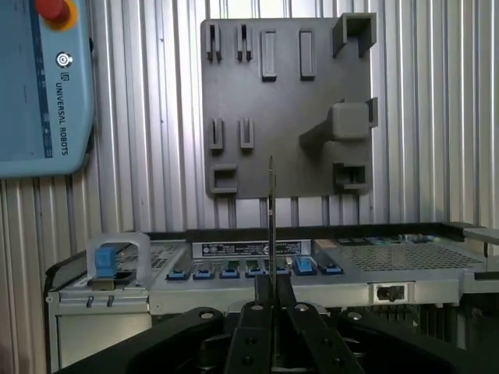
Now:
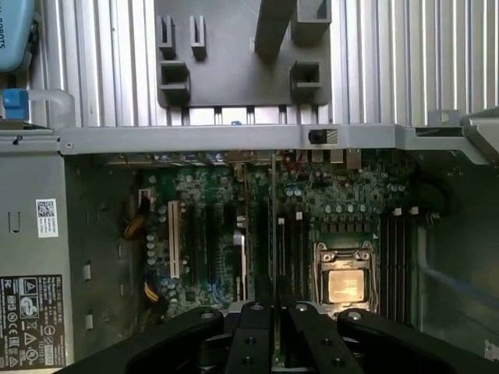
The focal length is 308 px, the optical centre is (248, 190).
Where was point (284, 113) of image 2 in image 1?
[326, 201]
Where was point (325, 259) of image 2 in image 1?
hidden
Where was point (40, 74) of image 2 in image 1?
[94, 168]
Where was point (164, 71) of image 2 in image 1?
[215, 173]
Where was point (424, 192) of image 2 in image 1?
hidden
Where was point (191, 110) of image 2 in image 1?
[237, 200]
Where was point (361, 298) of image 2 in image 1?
out of view
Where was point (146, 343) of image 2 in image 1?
on the gripper
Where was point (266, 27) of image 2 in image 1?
[318, 141]
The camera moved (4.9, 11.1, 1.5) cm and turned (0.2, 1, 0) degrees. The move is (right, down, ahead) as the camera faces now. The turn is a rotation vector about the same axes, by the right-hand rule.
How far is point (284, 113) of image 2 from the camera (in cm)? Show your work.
In image 1: (326, 201)
Lens distortion: small
Corrected for the turn = (326, 201) rotated by (-0.2, -1, 0) degrees = (320, 202)
Shift in y = 202 - 113 = 89 px
Pixels from centre = 202 - 190 = 12 px
Depth = (focal length * move down - pixels from centre * move ahead) / shift = (308 * 11.1 - 12 * 1.5) / 89 = (3418.8 - 18) / 89 = 3400.8 / 89 = 38.2 cm
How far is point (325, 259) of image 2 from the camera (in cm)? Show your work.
In image 1: hidden, so can't triangulate
Estimated depth: about 35.9 cm
